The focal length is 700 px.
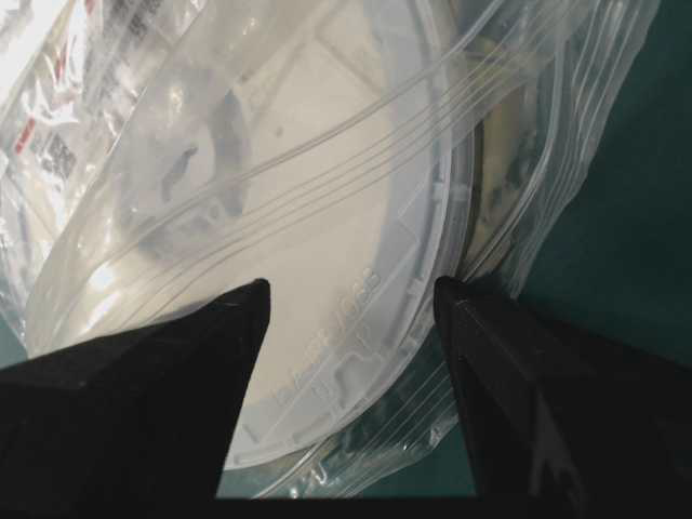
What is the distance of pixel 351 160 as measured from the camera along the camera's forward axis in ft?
0.58

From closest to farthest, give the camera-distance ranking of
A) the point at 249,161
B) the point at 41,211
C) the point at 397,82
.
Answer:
the point at 397,82, the point at 249,161, the point at 41,211

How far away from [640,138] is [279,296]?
3.89 inches

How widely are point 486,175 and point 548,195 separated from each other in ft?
0.05

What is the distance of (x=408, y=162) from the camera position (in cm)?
16.7

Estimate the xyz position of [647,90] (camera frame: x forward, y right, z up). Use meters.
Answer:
(0.141, 0.062, 0.036)

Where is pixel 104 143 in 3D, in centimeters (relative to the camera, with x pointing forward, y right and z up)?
(22.4, -7.6, 4.0)

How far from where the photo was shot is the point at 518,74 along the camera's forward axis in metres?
0.15

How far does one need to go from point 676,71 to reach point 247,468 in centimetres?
15.1

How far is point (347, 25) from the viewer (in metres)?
0.17

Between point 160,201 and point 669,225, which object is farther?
point 160,201

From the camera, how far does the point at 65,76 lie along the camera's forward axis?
0.23 metres

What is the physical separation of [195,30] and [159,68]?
18 millimetres

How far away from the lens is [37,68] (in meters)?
0.24

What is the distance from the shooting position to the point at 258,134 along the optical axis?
0.19 m

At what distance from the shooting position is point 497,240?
16.0 centimetres

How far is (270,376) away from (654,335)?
0.328 ft

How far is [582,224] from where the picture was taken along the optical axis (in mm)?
150

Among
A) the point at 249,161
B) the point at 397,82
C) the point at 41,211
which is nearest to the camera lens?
the point at 397,82

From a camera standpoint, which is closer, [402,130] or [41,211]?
[402,130]

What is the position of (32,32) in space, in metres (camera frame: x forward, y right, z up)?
(0.239, -0.105, 0.080)

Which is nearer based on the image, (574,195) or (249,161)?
(574,195)

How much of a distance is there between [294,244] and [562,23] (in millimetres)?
85
